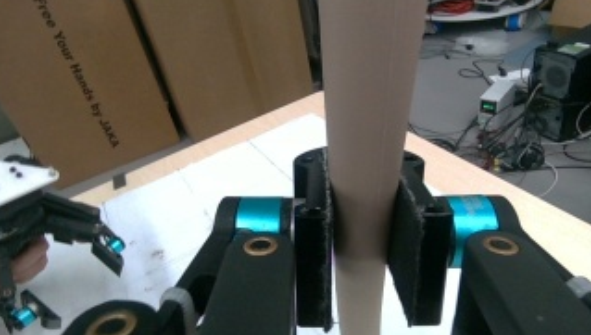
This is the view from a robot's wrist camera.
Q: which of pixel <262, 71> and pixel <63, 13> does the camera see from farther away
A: Pixel <262, 71>
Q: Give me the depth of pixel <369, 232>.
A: Approx. 0.3 feet
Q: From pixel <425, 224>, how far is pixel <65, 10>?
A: Approx. 6.5 feet
